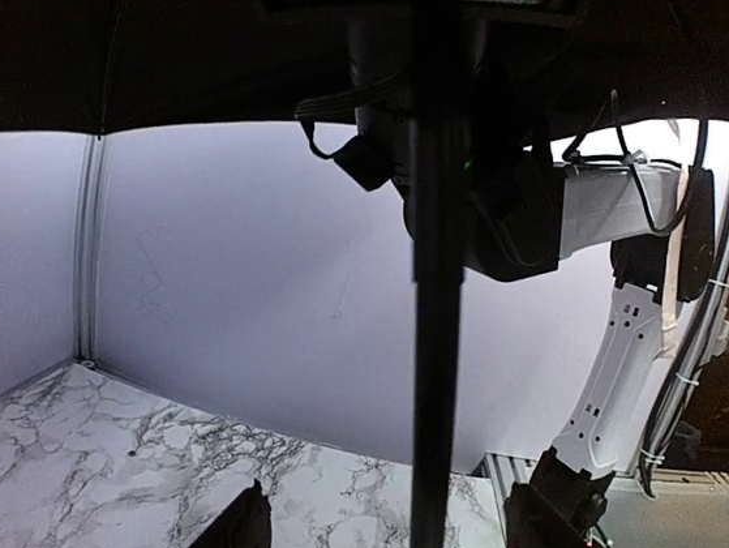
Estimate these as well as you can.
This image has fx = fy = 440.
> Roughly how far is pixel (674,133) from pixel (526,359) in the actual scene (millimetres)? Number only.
412
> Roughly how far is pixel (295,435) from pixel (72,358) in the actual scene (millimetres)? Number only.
432
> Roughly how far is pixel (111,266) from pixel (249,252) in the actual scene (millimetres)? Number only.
269
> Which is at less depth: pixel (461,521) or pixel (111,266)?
pixel (461,521)
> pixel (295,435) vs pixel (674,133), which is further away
pixel (295,435)
